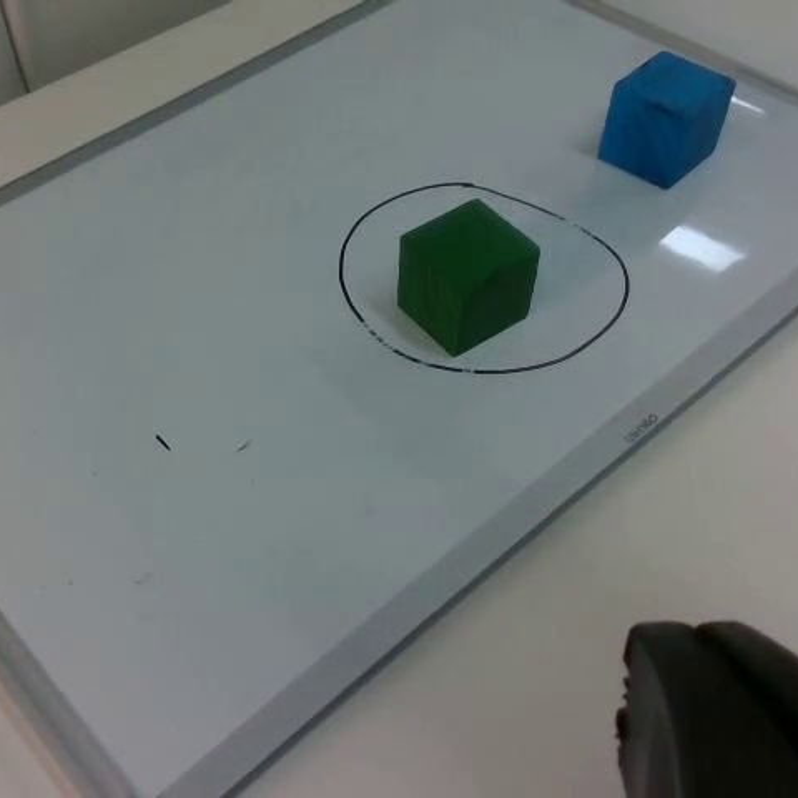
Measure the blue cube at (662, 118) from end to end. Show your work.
Actual size ≈ 7.0 cm
Endpoints: (612, 97), (718, 142)
Apparent size = √((718 - 612)² + (142 - 97)²) = 115 px
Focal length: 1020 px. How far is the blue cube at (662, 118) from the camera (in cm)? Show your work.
Depth = focal length × actual size / apparent size = 1020 × 7.0 / 115 = 62.1 cm
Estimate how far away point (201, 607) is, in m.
0.441
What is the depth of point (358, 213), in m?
0.608
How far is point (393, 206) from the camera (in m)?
0.610
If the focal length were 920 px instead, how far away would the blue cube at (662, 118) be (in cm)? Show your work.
Depth = focal length × actual size / apparent size = 920 × 7.0 / 115 = 56.0 cm
